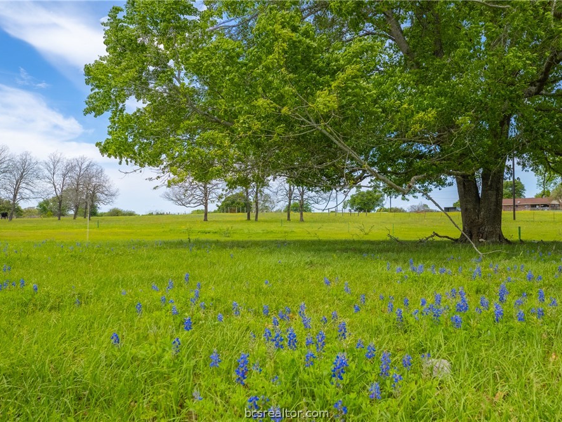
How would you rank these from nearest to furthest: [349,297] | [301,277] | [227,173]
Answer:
[349,297]
[301,277]
[227,173]

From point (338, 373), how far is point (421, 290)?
143 inches

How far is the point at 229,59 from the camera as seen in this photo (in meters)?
11.6

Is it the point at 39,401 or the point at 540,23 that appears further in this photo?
the point at 540,23

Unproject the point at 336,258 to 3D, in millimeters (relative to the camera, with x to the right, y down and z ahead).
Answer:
(1508, 1303, 9562)

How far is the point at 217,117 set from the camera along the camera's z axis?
14.2 m

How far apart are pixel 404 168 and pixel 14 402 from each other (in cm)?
1240

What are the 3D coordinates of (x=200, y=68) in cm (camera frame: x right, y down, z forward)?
(-282, -502, 1250)

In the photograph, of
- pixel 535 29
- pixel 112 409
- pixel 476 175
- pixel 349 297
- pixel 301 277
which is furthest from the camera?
pixel 476 175

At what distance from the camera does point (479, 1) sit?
10.2 m

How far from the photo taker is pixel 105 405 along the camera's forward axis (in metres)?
2.41

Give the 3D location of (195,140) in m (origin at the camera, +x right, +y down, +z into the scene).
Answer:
(-2.97, -2.46, 12.40)

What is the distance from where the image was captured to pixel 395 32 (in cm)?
1399

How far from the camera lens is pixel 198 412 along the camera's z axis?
7.33 ft

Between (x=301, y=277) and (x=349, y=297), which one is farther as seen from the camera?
(x=301, y=277)

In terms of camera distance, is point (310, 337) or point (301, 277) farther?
point (301, 277)

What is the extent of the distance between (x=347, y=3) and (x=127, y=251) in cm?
1100

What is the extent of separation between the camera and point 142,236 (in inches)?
1161

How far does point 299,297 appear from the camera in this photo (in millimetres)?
5242

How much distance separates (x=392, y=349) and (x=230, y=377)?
1457 millimetres

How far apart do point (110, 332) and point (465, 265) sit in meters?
7.41

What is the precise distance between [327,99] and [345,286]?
14.7 feet

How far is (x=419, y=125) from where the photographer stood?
934 centimetres
